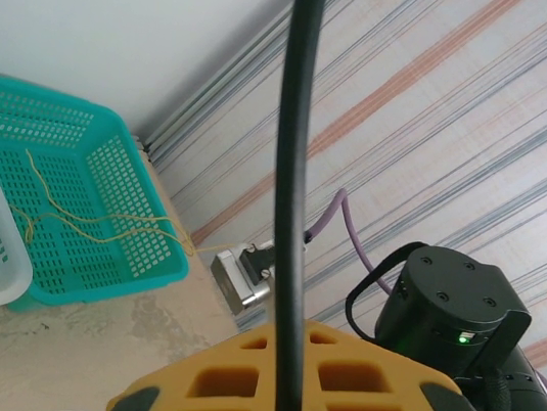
- Of the surface at (x=417, y=298) and the surface at (x=237, y=110), which is a longer way from the camera?
- The surface at (x=237, y=110)
- In this picture, how far from the camera is the surface at (x=328, y=71)? Answer in millimeters.
- About 804 mm
- Check if the surface at (x=86, y=336) is closer to camera than the surface at (x=441, y=142).
- Yep
- Estimate how far from the lens the surface at (x=255, y=252) is. Answer in millimeters.
- About 263 mm
- How far does the camera sit from the surface at (x=17, y=197)? Answer in millimeters.
- About 600 mm
- Give me the direct distance from the surface at (x=328, y=71) to the surface at (x=441, y=142). Answer in millimeters.
- About 266 mm
